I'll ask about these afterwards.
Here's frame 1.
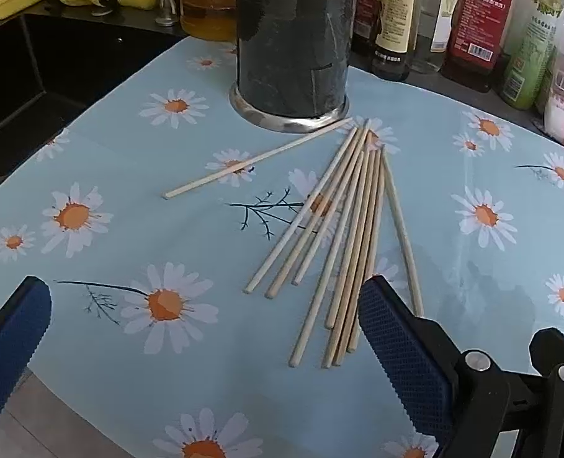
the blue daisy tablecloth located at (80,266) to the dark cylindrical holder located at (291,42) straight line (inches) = 9.0
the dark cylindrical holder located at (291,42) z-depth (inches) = 10.7
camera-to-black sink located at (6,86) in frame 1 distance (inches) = 21.8
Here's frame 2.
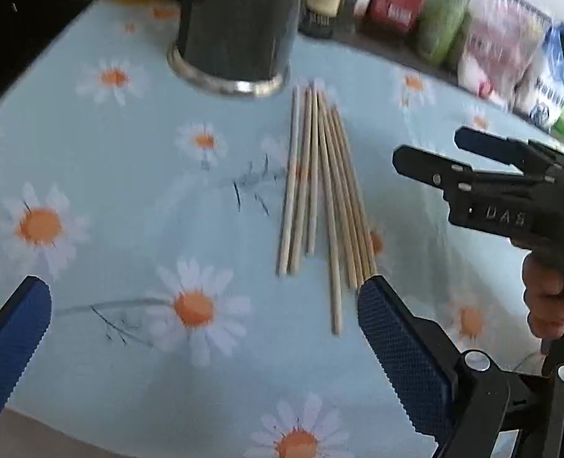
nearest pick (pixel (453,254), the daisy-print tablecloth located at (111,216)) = daisy-print tablecloth located at (111,216)
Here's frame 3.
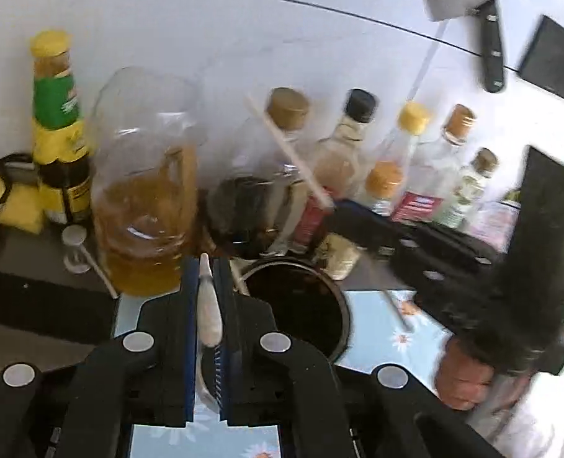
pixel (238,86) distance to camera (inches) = 14.9
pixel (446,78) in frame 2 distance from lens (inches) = 18.5
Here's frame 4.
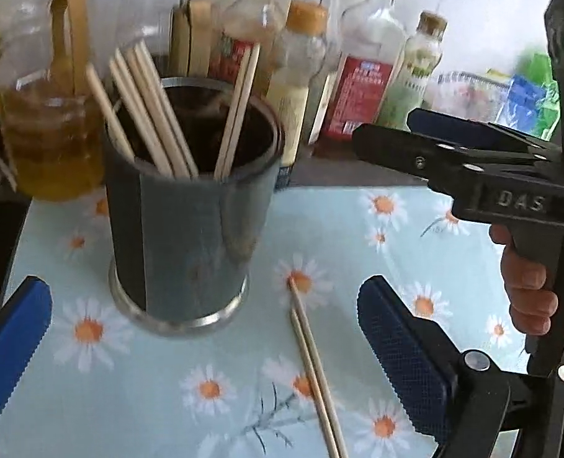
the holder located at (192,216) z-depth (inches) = 7.6
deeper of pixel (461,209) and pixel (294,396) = pixel (294,396)
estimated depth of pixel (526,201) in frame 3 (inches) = 8.2
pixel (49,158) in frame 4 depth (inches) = 11.6
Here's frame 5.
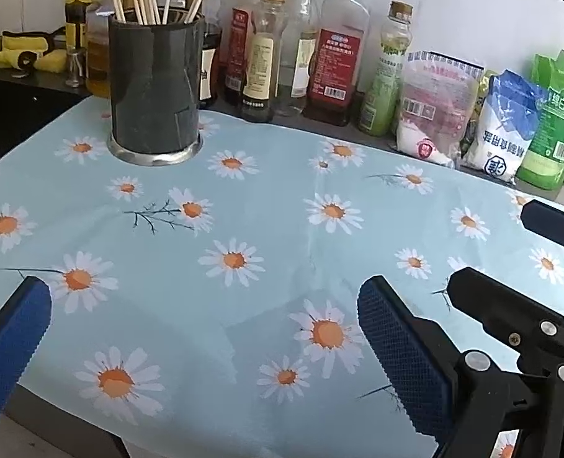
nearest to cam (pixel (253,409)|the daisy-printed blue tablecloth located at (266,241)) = pixel (253,409)
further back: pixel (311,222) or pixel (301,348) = pixel (311,222)
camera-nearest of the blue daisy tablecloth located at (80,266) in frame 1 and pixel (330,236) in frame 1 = blue daisy tablecloth located at (80,266) in frame 1
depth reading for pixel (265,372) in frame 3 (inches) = 3.2
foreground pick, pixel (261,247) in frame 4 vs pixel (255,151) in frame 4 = pixel (255,151) in frame 4
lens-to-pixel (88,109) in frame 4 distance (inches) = 11.4
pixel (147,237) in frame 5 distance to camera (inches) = 13.0
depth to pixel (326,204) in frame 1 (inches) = 11.4
